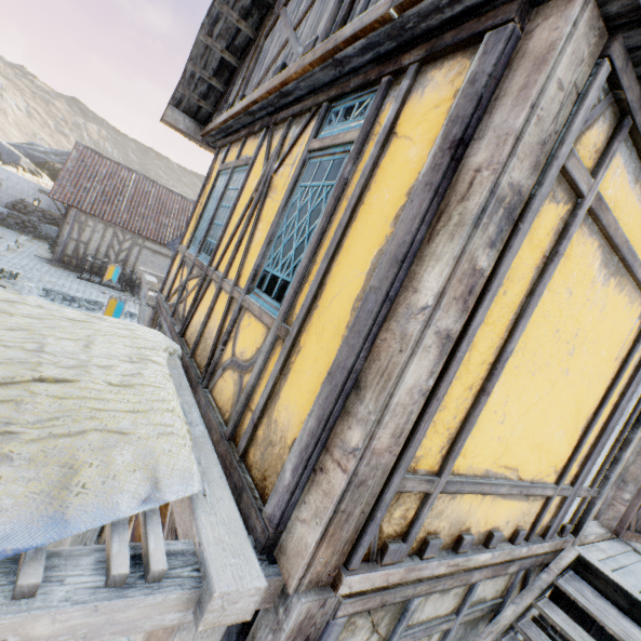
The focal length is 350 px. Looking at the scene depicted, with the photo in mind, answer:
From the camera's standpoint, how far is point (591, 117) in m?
1.66

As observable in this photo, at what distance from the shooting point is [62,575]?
1.30 m

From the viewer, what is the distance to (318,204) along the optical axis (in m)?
2.56

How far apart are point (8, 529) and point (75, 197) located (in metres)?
20.6

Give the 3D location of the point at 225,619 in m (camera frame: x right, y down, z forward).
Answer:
(-0.41, 1.31, 1.49)

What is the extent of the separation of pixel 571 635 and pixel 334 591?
101 inches

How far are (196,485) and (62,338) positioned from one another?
1873 millimetres

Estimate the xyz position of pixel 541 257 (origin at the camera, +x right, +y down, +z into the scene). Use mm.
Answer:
(1161, -329, 1813)

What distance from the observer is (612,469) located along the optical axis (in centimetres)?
355

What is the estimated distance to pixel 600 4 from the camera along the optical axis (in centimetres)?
145

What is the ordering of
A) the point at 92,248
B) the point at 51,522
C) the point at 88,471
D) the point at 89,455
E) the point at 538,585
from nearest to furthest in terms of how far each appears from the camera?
the point at 51,522 < the point at 88,471 < the point at 89,455 < the point at 538,585 < the point at 92,248

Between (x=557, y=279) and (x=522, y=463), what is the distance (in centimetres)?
139

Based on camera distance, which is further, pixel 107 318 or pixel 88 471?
pixel 107 318

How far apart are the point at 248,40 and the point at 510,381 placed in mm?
5769

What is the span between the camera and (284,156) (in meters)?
3.36

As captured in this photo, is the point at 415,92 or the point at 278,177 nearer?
the point at 415,92

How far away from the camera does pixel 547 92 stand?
4.81ft

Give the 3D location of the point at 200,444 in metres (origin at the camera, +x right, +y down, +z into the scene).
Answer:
(-0.83, 0.86, 2.38)

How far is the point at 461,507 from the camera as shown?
7.32 ft

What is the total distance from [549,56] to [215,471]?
2697 mm

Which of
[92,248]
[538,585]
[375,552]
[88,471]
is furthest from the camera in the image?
[92,248]

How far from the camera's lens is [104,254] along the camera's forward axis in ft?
60.1

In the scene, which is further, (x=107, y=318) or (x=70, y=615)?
(x=107, y=318)
